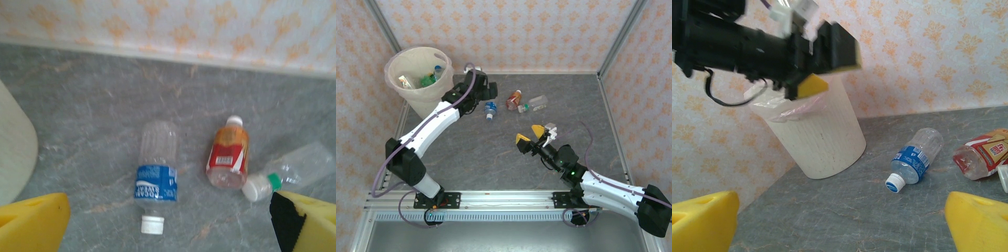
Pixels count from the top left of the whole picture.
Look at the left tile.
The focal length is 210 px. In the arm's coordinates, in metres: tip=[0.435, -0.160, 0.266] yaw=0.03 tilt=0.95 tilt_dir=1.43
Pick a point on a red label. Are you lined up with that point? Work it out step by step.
Red label: at (228, 157)
Where the gripper would land if lowered vertically: (134, 224)
Gap right in the image ≈ 0.132 m
Gap up in the image ≈ 0.088 m
Image right, in the arm's axes = (cos(yaw), sin(yaw)) = (cos(0.03), sin(0.03)) = (1.000, 0.030)
Image up, in the arm's axes = (-sin(yaw), cos(yaw)) = (-0.030, 1.000)
Move = gap right × image right + gap up × image up = 0.132 × (1.000, 0.030) + 0.088 × (-0.030, 1.000) = (0.129, 0.092) m
New position = tip + move = (0.435, -0.160) + (0.129, 0.092) = (0.564, -0.068) m
Length of the move = √(0.129² + 0.092²) = 0.158 m
Lined up (within 0.02 m)? 0.158 ≥ 0.02, so no
